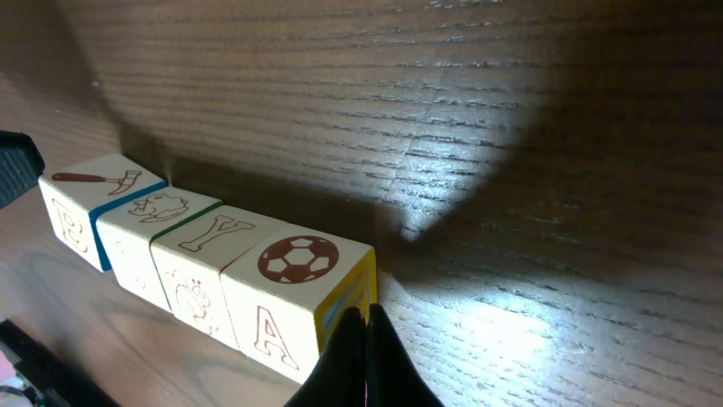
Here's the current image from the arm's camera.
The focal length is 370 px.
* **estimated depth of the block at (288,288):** 8.6 cm.
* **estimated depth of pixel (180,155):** 13.2 cm.
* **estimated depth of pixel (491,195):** 7.9 cm.
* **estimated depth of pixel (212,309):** 10.1 cm.
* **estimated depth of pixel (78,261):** 24.1 cm.
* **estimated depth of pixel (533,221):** 7.7 cm.
